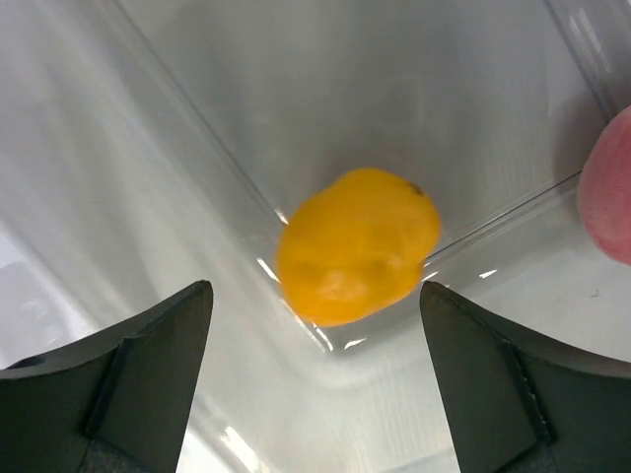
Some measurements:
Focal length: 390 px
Which one's nearer to the gripper jaws — the red-pink fruit located at 605,177 or the orange fruit located at 356,243?
A. the orange fruit
B. the red-pink fruit
=> A. the orange fruit
